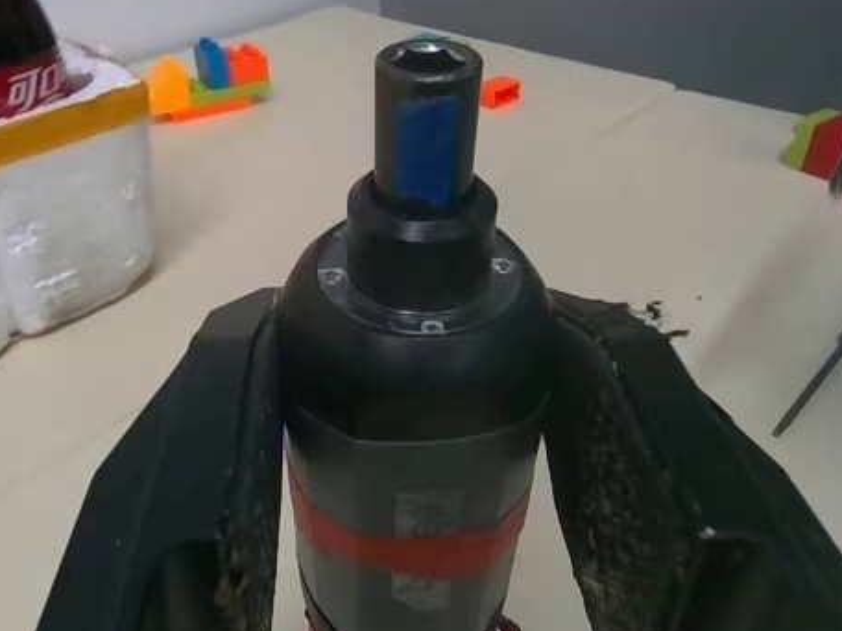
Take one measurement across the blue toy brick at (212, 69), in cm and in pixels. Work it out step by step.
Actual size ≈ 3.5 cm
Opposite edges: (212, 39), (212, 87)
Apparent size = 87 - 39 = 48 px
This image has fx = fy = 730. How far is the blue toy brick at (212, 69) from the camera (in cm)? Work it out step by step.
Depth = focal length · actual size / apparent size = 730 · 3.5 / 48 = 53.2 cm
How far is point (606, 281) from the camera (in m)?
0.343
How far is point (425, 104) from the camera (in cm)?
6.9
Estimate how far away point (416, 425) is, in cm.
7.6
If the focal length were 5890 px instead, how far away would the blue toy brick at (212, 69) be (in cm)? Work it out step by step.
Depth = focal length · actual size / apparent size = 5890 · 3.5 / 48 = 429.5 cm
